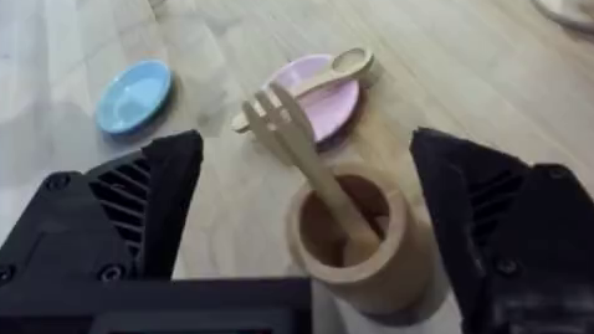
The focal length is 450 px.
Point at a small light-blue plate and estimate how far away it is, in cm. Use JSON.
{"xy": [132, 96], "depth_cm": 41.3}
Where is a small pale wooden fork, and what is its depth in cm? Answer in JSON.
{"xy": [302, 155], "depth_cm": 21.6}
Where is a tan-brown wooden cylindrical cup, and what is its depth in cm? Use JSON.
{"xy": [389, 275], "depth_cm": 19.3}
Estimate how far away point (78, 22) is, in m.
0.549
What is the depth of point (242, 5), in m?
0.432
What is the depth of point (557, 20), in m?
0.283
